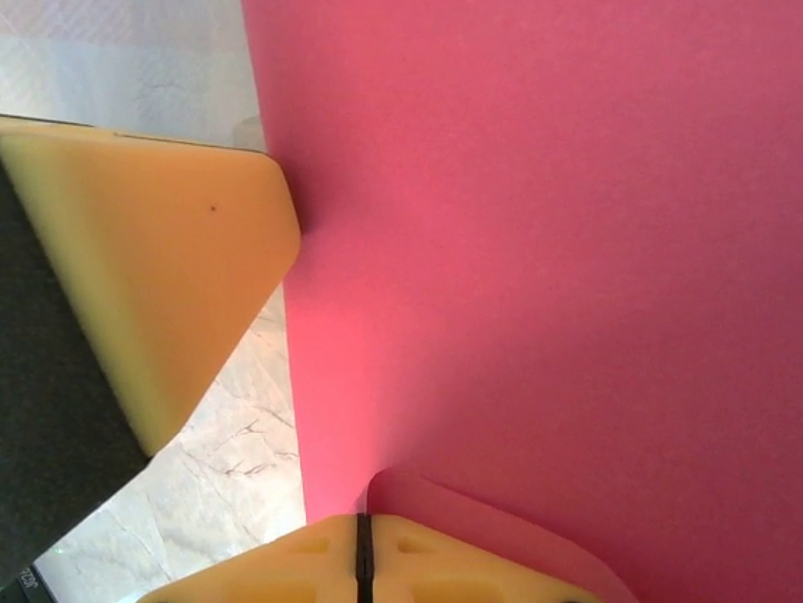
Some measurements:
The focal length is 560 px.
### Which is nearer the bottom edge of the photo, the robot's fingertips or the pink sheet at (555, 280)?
The robot's fingertips

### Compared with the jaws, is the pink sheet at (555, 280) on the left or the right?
Right

